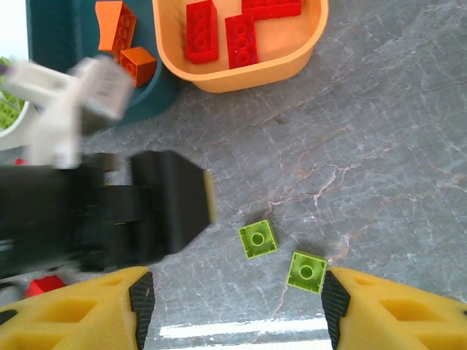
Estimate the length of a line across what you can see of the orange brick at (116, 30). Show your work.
True size ≈ 4.1 cm
Edges: (100, 30), (133, 30)
Size in the image = 133 − 100 = 33 px
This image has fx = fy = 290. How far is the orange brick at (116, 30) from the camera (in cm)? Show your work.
Distance from the camera = focal length × true size ÷ size in the image = 290 × 4.1 ÷ 33 = 36.0 cm
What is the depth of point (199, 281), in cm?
31.6
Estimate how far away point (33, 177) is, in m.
0.134
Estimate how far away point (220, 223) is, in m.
0.317
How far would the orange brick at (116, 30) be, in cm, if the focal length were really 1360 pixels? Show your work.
Distance from the camera = focal length × true size ÷ size in the image = 1360 × 4.1 ÷ 33 = 169.0 cm
